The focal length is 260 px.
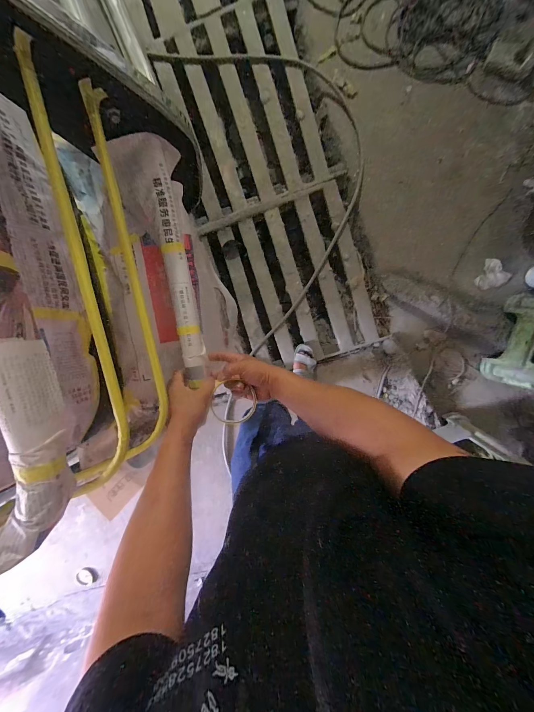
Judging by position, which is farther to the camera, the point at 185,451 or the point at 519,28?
the point at 519,28

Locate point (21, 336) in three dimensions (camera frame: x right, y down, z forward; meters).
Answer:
(-0.221, -0.018, 0.237)

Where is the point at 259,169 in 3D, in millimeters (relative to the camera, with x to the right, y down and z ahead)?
(-36, -844, 1185)

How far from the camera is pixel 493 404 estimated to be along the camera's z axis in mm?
1354

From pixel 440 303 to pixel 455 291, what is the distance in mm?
93

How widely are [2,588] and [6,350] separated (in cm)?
219.9

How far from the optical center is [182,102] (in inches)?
45.69

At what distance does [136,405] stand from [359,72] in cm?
159.2

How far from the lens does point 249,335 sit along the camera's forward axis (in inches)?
49.54

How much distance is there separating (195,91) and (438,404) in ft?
5.982

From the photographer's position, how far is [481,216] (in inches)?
44.80

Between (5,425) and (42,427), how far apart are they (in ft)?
0.084

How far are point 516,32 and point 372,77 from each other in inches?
20.98

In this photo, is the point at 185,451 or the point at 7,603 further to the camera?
the point at 7,603

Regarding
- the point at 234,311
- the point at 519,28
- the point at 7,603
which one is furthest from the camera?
the point at 7,603

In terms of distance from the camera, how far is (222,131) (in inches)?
45.62

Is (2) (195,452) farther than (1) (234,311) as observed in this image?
Yes

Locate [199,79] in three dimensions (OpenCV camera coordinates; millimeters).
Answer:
(-291, -1184, 1122)

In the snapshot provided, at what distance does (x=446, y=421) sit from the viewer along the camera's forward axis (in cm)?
125.7

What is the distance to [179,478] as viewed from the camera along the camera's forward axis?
1.244ft

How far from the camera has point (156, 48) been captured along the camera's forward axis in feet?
3.588

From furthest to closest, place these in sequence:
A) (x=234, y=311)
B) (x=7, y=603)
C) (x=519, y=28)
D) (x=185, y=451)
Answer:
(x=7, y=603) > (x=519, y=28) > (x=234, y=311) > (x=185, y=451)

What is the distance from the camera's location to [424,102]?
1115 millimetres
